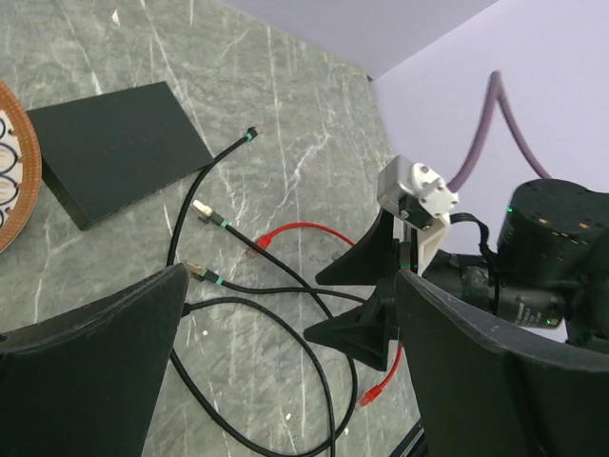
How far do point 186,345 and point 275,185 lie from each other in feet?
0.82

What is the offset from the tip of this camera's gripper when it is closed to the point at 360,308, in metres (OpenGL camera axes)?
(0.053, -0.047, -0.158)

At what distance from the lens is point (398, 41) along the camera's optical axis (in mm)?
788

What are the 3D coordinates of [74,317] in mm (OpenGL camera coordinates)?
(-56, -21, -91)

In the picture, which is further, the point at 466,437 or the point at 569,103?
the point at 569,103

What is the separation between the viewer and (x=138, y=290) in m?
0.11

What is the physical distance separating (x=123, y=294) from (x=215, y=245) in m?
0.31

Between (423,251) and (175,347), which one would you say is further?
(175,347)

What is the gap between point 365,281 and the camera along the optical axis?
15.13 inches

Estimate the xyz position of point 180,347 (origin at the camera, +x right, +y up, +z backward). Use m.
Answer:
(-0.117, -0.111, -0.353)

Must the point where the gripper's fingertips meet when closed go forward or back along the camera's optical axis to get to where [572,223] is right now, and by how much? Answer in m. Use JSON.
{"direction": "forward", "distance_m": 0.083}

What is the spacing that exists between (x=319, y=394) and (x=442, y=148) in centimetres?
60.6

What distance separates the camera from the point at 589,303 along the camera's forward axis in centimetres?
26.0

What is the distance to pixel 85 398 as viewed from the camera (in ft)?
0.27

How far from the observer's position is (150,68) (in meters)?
0.42

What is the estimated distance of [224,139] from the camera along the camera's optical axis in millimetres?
476

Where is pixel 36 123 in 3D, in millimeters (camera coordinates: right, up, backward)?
(-214, 86, -295)

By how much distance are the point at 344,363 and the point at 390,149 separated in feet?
1.71

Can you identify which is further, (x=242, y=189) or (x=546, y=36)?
(x=546, y=36)

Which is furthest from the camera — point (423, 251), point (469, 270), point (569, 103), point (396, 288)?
point (569, 103)

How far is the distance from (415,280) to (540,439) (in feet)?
0.22

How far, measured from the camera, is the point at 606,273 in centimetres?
24.9

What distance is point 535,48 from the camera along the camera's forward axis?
701mm

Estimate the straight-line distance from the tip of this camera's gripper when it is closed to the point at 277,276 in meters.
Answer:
0.33

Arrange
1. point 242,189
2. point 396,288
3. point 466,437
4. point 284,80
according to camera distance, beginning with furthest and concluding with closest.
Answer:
point 284,80 → point 242,189 → point 396,288 → point 466,437

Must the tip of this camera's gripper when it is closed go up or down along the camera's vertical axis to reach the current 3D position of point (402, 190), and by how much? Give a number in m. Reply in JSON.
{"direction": "up", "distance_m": 0.045}

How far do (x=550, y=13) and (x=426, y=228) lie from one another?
68.6 centimetres
